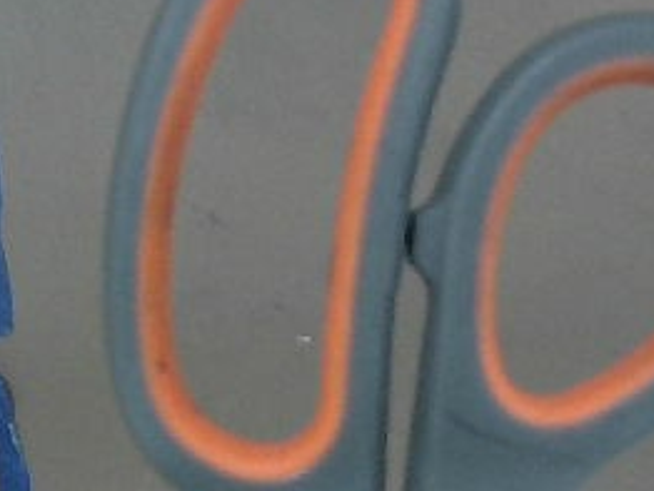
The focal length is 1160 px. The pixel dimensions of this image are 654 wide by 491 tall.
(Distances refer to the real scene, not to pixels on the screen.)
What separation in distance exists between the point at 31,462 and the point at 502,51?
184 mm

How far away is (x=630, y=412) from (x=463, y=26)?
8.51 inches

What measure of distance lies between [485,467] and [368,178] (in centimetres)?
3.7

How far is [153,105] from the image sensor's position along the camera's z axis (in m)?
0.304

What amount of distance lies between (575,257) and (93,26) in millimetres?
156

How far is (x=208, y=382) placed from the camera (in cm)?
34.2

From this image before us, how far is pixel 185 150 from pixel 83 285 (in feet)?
0.163

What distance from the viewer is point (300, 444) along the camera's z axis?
0.138 m

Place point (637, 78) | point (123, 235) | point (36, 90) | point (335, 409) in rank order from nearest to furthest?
1. point (335, 409)
2. point (637, 78)
3. point (123, 235)
4. point (36, 90)

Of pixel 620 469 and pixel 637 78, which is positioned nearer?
pixel 637 78

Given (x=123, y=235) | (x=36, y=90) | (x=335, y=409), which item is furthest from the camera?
(x=36, y=90)

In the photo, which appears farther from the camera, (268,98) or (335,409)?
(268,98)

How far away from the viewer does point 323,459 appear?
0.137 meters

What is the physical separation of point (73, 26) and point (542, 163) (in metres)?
0.141

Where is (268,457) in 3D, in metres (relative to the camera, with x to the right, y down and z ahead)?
(-0.007, 0.026, 0.139)

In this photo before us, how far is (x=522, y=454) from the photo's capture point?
0.449ft

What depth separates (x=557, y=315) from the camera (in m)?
0.347

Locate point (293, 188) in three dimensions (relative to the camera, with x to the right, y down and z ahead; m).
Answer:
(-0.010, -0.017, 0.341)

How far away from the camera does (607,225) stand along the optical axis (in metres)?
0.347

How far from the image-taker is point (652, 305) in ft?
1.144

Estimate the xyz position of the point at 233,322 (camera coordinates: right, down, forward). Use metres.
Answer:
(-0.028, 0.023, 0.342)

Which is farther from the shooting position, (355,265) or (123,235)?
(123,235)

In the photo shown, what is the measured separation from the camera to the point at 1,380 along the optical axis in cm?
33.8
